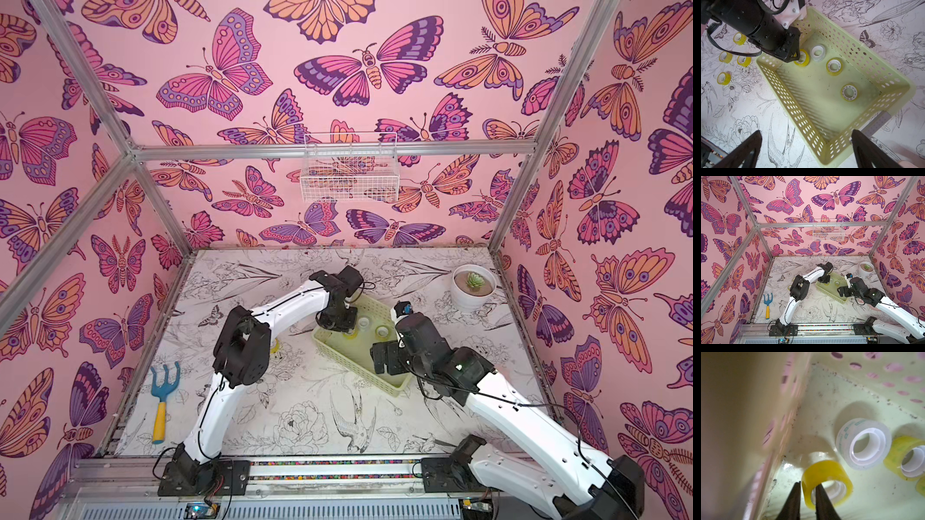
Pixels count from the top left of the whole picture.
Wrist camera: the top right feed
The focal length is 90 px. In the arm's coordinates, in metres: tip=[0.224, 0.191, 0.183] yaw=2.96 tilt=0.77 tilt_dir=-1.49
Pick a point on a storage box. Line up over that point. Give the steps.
Storage box: at (788, 104)
Spot straight below the gripper: (823, 121)
Error right in the image ≈ -0.079 m
Error up in the image ≈ 0.038 m
Image right, in the arm's axes = (cos(yaw), sin(yaw)) = (cos(2.96), sin(2.96)) = (-0.984, 0.181)
Image up, in the arm's axes = (-sin(yaw), cos(yaw)) = (-0.181, -0.984)
Move = error right × image right + error up × image up = -0.079 × (-0.984, 0.181) + 0.038 × (-0.181, -0.984) = (0.071, -0.052) m
Goal = tip + move = (0.224, 0.191) + (0.071, -0.052) = (0.295, 0.139) m
Length of the move = √(0.071² + (-0.052)²) = 0.088 m
Lined up already (within 0.02 m)? 0.088 ≥ 0.02, so no
